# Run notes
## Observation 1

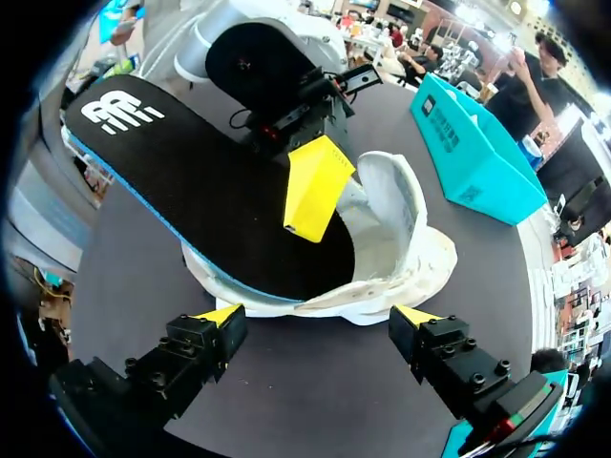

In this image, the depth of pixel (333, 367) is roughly eighteen centimetres.
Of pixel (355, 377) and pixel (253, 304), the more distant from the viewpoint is pixel (355, 377).
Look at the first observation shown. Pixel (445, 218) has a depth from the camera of thirty centimetres.
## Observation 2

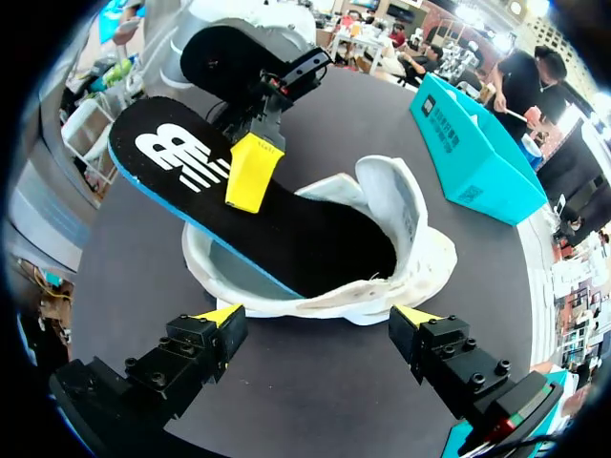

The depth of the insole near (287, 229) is twelve centimetres.
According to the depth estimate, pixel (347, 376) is eighteen centimetres from the camera.
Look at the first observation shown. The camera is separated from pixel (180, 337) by six centimetres.
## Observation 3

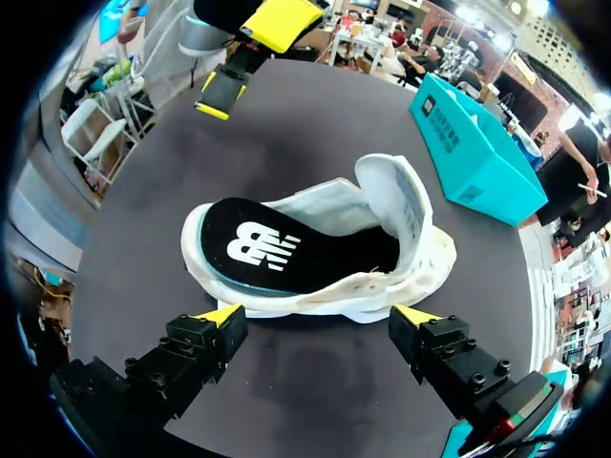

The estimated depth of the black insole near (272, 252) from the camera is fourteen centimetres.
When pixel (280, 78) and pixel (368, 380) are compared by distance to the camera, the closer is pixel (368, 380).
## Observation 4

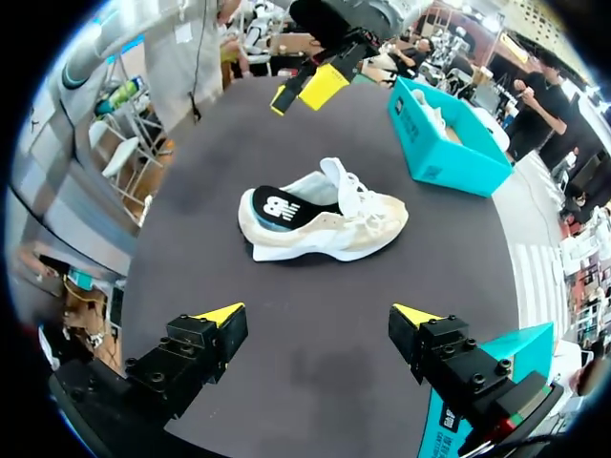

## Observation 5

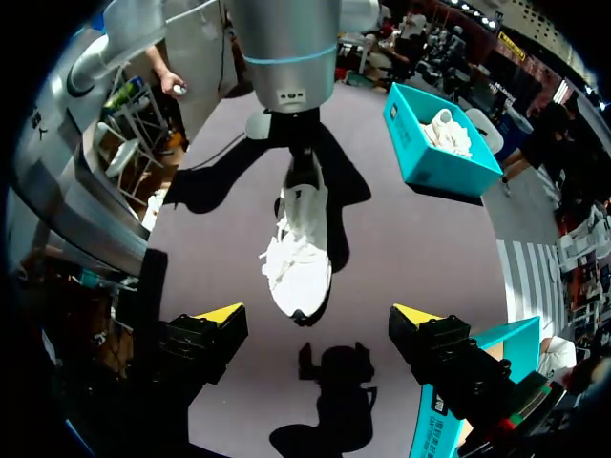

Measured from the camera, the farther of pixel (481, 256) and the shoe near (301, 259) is pixel (481, 256).
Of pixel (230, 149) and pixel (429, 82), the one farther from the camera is pixel (429, 82).
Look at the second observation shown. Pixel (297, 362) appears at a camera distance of eighteen centimetres.
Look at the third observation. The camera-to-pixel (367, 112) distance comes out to forty-one centimetres.
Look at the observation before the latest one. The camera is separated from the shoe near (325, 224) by twenty-six centimetres.
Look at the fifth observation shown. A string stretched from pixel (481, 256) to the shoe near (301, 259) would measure forty-nine centimetres.
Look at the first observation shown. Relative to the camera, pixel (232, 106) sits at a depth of thirty-five centimetres.
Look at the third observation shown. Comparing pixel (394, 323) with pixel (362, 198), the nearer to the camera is pixel (394, 323).
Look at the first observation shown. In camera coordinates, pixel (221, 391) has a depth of fifteen centimetres.
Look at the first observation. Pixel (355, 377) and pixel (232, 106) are fifty-two centimetres apart.
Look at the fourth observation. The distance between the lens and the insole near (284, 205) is twenty-eight centimetres.
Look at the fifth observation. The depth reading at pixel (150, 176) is one hundred thirty-four centimetres.
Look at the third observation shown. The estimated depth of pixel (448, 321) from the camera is seven centimetres.
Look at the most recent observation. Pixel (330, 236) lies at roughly forty-one centimetres from the camera.
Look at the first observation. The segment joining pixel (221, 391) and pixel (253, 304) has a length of fourteen centimetres.
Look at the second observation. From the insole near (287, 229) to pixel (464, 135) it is thirty-six centimetres.
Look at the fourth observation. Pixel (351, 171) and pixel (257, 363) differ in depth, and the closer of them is pixel (257, 363).
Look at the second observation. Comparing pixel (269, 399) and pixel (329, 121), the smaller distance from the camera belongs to pixel (269, 399).
